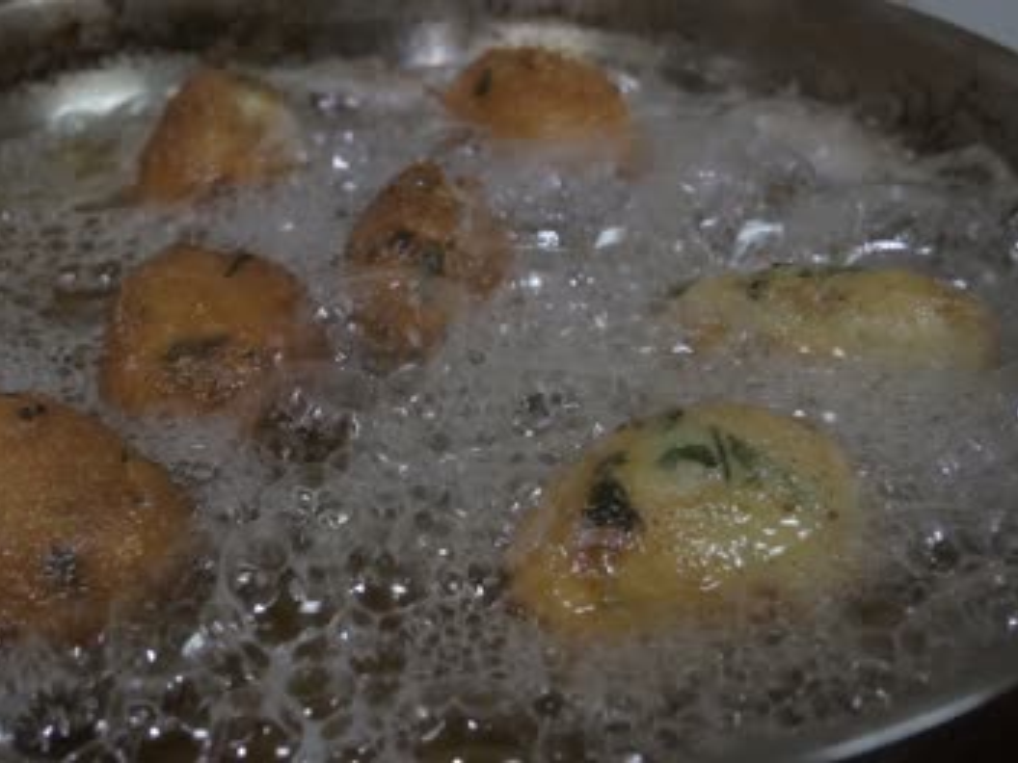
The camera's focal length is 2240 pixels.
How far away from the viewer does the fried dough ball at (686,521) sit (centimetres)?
Its depth is about 38.9 centimetres.
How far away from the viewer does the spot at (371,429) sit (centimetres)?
Its depth is about 44.8 centimetres.
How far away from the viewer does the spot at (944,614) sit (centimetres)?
Its depth is about 39.8 centimetres.
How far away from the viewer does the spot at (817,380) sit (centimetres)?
Its depth is about 44.7 centimetres.
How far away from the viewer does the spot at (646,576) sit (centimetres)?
Its depth is about 38.7 centimetres.
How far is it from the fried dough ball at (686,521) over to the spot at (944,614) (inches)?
approx 2.0 inches
